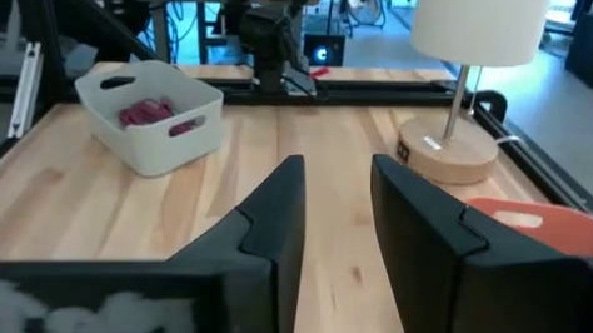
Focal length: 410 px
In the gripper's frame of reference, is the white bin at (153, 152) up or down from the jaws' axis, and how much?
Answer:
17.2 cm down.
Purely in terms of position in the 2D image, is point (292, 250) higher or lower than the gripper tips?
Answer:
Lower.
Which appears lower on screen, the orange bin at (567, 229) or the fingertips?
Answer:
The orange bin at (567, 229).
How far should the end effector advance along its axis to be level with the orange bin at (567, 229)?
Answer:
22.9 cm.
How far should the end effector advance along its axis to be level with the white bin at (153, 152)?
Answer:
35.5 cm.
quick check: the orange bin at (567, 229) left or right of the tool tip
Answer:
Right.
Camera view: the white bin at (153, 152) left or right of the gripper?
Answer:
Left.
